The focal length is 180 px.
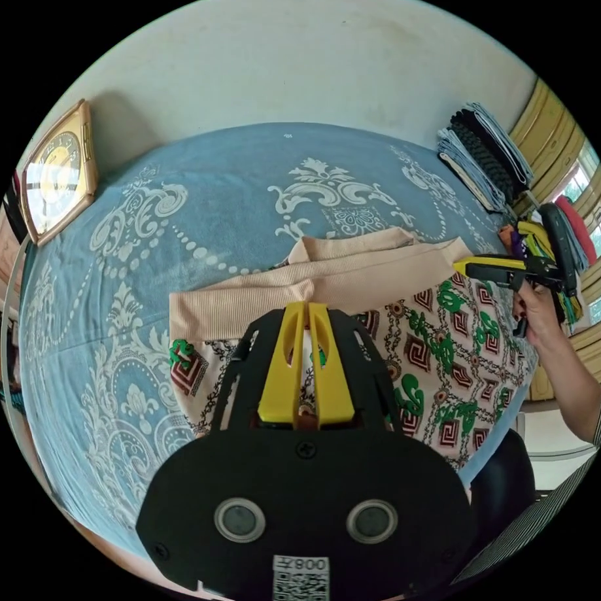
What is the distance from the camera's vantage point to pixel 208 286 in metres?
0.228

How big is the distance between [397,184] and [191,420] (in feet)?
2.012

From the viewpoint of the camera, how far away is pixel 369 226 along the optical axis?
306mm

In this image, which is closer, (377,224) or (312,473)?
(312,473)

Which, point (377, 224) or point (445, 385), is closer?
point (445, 385)

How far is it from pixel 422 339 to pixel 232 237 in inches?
12.36

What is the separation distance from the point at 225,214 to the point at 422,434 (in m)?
0.443

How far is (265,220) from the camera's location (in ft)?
0.914

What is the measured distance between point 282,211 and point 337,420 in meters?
0.305

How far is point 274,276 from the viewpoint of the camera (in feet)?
0.748

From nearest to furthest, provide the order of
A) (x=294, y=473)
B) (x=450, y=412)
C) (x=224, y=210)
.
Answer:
(x=294, y=473) < (x=450, y=412) < (x=224, y=210)

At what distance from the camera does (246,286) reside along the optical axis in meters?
0.225

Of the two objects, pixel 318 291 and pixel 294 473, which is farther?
pixel 318 291

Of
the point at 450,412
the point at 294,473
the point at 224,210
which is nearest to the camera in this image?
the point at 294,473

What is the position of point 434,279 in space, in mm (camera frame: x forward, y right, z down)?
(259, 224, -38)

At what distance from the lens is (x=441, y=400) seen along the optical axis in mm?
187

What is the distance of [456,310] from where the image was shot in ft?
0.796

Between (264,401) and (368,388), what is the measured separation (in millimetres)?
43

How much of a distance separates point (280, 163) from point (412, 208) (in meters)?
0.318

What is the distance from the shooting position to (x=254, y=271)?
244mm

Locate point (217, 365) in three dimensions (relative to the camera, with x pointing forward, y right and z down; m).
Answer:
(0.172, -0.087, 0.066)

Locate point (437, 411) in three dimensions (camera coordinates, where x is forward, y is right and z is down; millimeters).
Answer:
(182, 191, 152)

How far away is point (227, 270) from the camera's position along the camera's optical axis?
0.785ft
